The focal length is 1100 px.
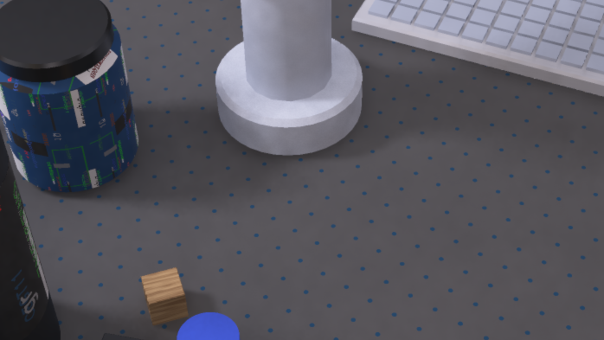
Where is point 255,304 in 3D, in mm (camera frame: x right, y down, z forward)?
(-29, 83, 681)

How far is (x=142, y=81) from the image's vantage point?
2.712ft

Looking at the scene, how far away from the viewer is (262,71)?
0.745 metres

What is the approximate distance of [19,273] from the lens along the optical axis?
590mm

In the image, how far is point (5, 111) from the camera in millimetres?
705

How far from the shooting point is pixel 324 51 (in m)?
0.743

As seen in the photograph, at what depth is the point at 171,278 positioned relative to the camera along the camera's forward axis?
0.668 metres

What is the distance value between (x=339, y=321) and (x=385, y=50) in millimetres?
257

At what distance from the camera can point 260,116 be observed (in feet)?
2.453

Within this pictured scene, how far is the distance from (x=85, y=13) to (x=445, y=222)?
0.885ft

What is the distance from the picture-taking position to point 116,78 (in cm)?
70.5

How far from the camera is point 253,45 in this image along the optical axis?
733 mm

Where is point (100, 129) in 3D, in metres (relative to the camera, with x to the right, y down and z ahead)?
(-0.131, -0.026, 0.714)

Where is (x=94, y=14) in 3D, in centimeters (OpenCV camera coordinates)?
(-13.2, -9.9, 69.9)
